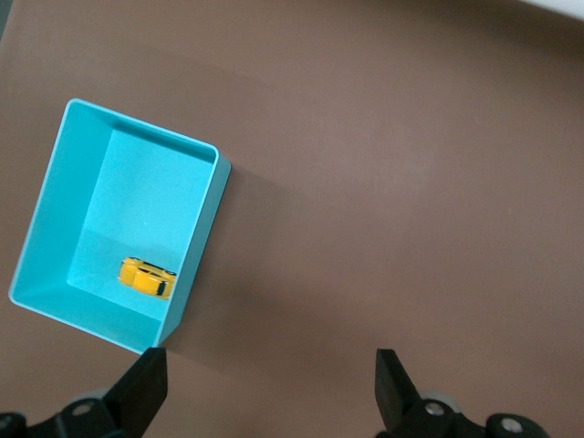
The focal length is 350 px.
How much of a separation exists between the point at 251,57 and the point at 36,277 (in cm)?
49.7

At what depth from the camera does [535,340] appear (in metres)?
0.556

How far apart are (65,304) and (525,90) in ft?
2.633

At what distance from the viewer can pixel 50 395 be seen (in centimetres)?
64.2

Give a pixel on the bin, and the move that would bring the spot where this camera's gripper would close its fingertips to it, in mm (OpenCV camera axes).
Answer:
(55, 219), offset (-368, -68, 390)

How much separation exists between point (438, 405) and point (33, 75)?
31.25 inches

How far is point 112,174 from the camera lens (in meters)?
0.613

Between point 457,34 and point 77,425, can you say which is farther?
point 457,34

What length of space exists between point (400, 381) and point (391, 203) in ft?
1.554

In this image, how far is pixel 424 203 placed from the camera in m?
0.566

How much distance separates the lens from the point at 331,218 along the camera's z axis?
582 millimetres

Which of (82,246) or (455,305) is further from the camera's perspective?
(82,246)

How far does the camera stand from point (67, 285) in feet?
2.033

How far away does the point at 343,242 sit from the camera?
58.1cm

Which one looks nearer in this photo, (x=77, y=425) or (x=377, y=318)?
(x=77, y=425)

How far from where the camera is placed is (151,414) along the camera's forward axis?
0.134 meters

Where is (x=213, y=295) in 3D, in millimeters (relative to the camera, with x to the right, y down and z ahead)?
(-138, 124, 605)

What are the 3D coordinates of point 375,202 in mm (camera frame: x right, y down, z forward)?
(131, -34, 574)
